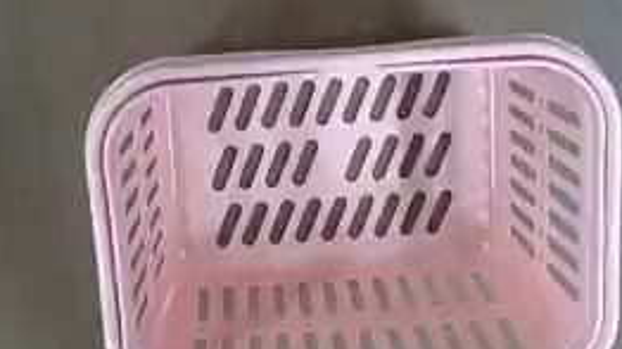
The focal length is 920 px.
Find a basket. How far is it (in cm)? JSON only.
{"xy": [340, 229], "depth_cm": 62.7}
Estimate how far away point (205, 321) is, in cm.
57.5
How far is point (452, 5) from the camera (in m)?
0.60
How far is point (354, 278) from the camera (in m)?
0.61
